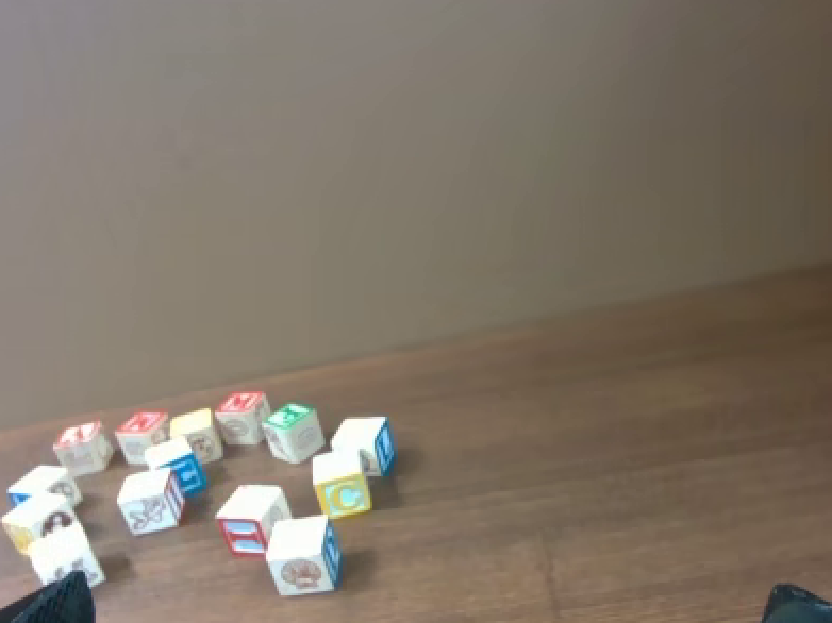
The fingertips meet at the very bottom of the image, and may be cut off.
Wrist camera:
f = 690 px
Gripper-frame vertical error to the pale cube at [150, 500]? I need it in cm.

19.7 cm down

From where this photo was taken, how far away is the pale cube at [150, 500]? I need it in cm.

44.9 cm

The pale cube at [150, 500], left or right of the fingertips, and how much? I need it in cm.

18.2 cm left

